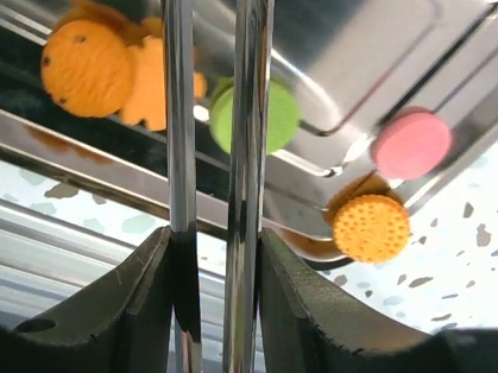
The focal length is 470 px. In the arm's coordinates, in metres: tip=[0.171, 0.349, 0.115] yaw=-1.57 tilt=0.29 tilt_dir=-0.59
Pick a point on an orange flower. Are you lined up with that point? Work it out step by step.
Orange flower: pixel (151, 81)
Where the gripper would land: (183, 95)
Gap right in the image ≈ -0.015 m
Gap up in the image ≈ 0.016 m
Image right, in the arm's axes = (cos(yaw), sin(yaw)) = (cos(-1.57), sin(-1.57)) = (0.001, -1.000)
Image up, in the arm's axes = (-sin(yaw), cos(yaw)) = (1.000, 0.001)
Move = gap right · image right + gap up · image up = -0.015 · (0.001, -1.000) + 0.016 · (1.000, 0.001) = (0.016, 0.015) m
Target = tip + move = (0.171, 0.349) + (0.016, 0.015) = (0.187, 0.364) m
Length of the move = √(0.016² + 0.015²) = 0.022 m
Lined up (within 0.02 m)? 0.022 ≥ 0.02, so no
